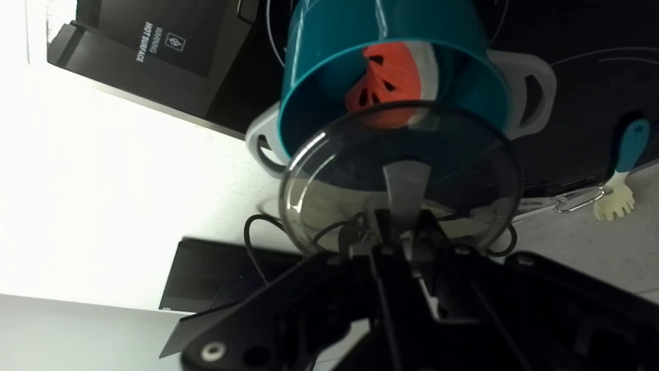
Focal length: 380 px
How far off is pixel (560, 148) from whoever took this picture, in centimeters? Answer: 34.5
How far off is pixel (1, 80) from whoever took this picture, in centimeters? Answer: 27.1
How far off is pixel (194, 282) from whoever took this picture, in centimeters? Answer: 63.1
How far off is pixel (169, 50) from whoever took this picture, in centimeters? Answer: 24.4
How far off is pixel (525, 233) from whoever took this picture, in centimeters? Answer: 44.8
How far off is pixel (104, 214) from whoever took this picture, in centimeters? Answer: 44.8
